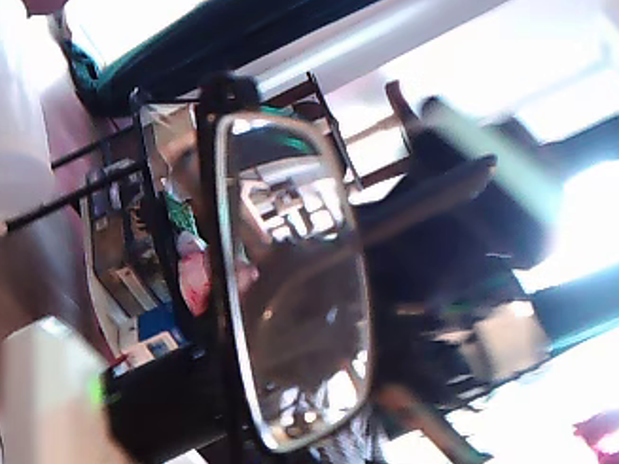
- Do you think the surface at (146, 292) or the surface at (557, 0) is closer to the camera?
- The surface at (146, 292).
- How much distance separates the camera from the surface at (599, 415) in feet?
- It's roughly 11.3 feet from the lens.
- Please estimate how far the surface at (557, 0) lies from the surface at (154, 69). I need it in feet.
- It's about 5.9 feet.
